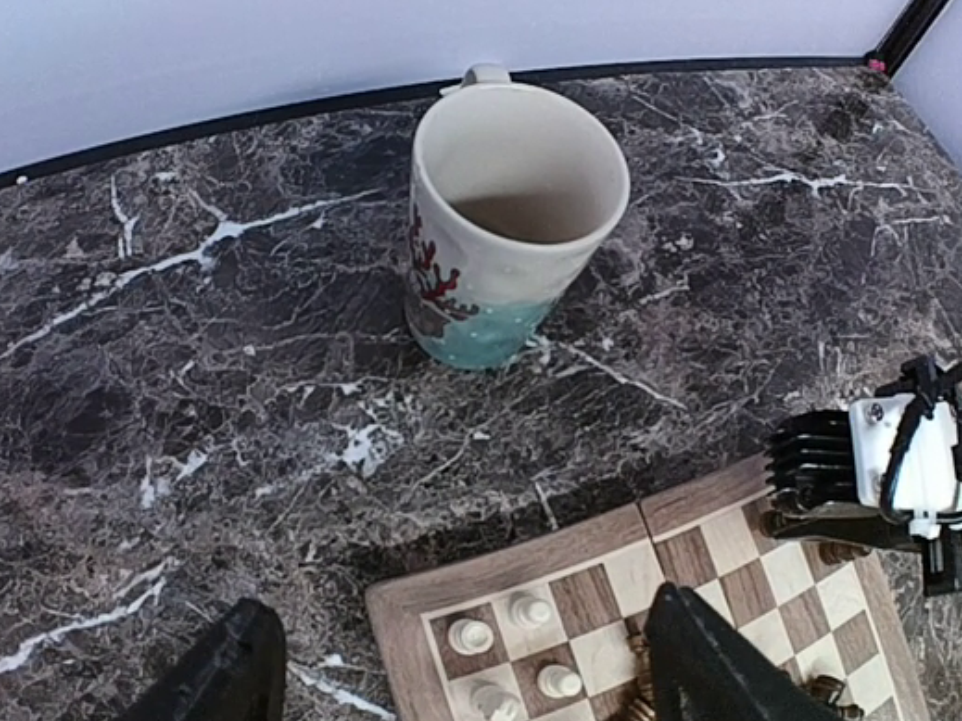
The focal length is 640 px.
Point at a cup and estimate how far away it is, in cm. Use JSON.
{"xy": [519, 178], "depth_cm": 31.4}
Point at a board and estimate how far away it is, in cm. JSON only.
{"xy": [816, 618], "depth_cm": 28.0}
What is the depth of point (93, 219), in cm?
37.1
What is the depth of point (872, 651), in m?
0.271
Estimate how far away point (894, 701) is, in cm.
25.5
